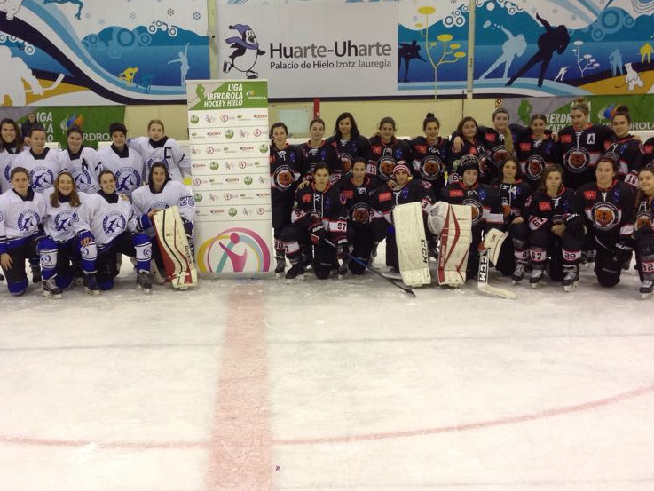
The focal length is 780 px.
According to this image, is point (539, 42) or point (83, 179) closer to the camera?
point (83, 179)

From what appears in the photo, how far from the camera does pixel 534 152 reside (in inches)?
243

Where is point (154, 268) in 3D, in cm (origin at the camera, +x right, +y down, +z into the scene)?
(-134, 18, 599)

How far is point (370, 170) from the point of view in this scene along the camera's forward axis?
6.25m

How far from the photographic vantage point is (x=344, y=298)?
550 cm

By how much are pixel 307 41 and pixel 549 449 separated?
1123 centimetres

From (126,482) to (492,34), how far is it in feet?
40.1

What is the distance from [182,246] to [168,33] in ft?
27.3

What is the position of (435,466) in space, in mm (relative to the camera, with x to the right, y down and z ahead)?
(393, 805, 2847)

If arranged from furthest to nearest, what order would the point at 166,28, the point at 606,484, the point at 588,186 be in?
the point at 166,28 > the point at 588,186 > the point at 606,484

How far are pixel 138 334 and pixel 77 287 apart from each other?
148 cm

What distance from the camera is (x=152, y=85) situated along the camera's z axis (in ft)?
43.3

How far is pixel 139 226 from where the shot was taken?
584cm

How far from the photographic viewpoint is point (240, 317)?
501 cm

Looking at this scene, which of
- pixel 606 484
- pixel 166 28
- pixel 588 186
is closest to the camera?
pixel 606 484

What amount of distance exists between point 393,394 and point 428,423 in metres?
0.35

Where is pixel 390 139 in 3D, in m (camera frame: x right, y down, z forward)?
(0.51, -0.84, 6.26)

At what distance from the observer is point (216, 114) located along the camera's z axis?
5.95 m

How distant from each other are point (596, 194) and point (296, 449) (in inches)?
134

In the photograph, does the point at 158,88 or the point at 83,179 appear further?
the point at 158,88

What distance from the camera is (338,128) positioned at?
20.7ft

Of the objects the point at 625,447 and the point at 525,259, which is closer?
the point at 625,447

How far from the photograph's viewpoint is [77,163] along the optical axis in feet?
19.3
